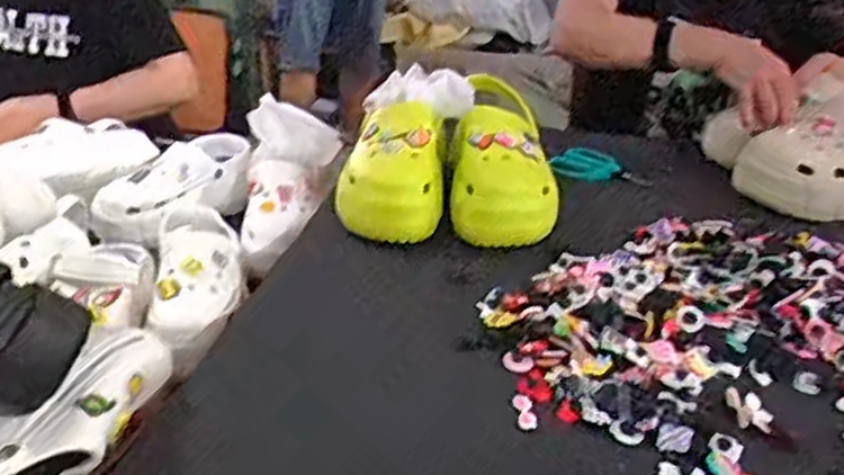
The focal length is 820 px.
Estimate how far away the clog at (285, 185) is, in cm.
106.7
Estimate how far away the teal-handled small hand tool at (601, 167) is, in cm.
109.1
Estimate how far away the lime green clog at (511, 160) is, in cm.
98.2
